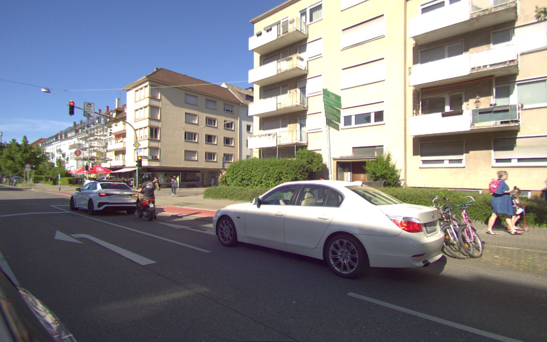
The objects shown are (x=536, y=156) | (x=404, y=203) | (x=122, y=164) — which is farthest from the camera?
(x=122, y=164)

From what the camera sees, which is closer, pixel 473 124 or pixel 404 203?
pixel 404 203

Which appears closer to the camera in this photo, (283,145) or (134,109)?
(283,145)

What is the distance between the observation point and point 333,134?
20.5 metres

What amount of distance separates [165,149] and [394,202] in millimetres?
39625

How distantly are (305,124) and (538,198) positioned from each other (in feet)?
49.7

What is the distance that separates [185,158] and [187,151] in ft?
3.62

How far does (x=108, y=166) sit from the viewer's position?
44.3 metres

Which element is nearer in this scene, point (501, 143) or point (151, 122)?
point (501, 143)

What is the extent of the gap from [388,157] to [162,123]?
32.3m

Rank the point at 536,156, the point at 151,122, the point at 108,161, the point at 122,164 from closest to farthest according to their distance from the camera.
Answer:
1. the point at 536,156
2. the point at 151,122
3. the point at 122,164
4. the point at 108,161

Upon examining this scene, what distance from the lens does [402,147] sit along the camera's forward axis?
56.9 ft

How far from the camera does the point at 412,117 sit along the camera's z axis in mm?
15956

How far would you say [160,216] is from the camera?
1133cm

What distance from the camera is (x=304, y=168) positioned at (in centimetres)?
1807

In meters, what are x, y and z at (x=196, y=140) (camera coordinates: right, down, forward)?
(-11.22, -4.48, 43.99)

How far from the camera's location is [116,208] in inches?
457

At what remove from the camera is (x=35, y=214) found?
36.0 ft

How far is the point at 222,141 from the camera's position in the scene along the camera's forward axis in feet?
156

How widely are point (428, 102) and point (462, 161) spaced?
6279mm

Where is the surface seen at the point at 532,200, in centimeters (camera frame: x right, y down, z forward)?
(831, 92, 896)

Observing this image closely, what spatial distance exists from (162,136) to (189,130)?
4473 mm

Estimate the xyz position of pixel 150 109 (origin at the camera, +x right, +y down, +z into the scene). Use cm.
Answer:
(-1625, -810, 3889)
